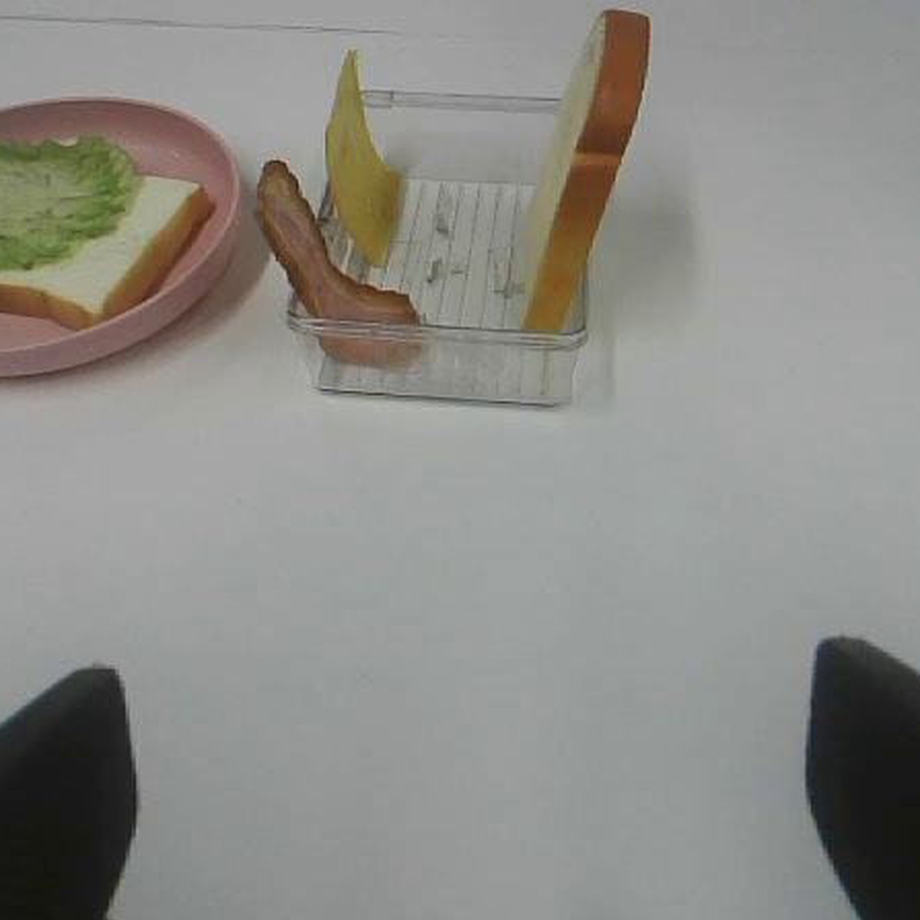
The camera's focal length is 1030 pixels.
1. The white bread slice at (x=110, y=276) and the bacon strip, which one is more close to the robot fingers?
the bacon strip
